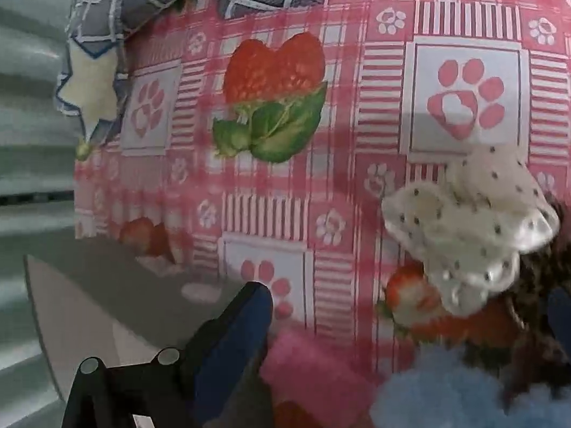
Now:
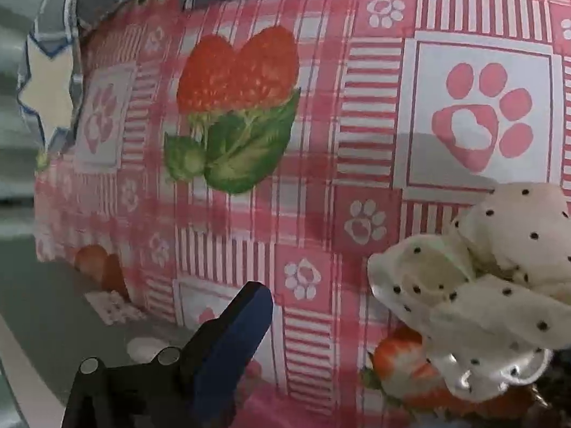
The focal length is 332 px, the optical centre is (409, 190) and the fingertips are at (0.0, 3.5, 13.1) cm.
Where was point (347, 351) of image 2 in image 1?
[365, 286]
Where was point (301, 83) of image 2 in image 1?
[327, 77]
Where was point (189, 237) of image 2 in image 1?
[235, 201]
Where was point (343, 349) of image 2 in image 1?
[361, 285]
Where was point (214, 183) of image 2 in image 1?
[259, 155]
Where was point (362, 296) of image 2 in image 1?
[377, 239]
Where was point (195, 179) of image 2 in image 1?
[241, 154]
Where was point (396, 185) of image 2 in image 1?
[402, 151]
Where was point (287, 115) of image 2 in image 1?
[317, 102]
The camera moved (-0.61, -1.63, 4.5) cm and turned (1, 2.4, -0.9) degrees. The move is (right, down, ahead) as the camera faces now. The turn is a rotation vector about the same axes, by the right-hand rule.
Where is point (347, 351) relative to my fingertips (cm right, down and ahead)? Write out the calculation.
In image 1: (365, 286)
Lens distortion: too large to triangulate
Estimated depth ≈ 13.6 cm
Right of the camera ≈ -2.8 cm
Down from the camera ≈ 7.3 cm
From the fingertips = (right, down, depth) − fingertips = (-2.8, 7.3, 13.6) − (0.0, 3.5, 13.1) = (-2.8, 3.8, 0.5) cm
Would closing now pinch that exact spot? no
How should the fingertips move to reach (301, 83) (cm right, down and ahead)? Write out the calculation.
In image 1: (327, 77)
Lens distortion: too large to triangulate
Estimated depth ≈ 14.3 cm
Right of the camera ≈ -5.1 cm
Down from the camera ≈ -5.0 cm
From the fingertips = (right, down, depth) − fingertips = (-5.1, -5.0, 14.3) − (0.0, 3.5, 13.1) = (-5.1, -8.5, 1.2) cm
Would closing now pinch that exact spot? no
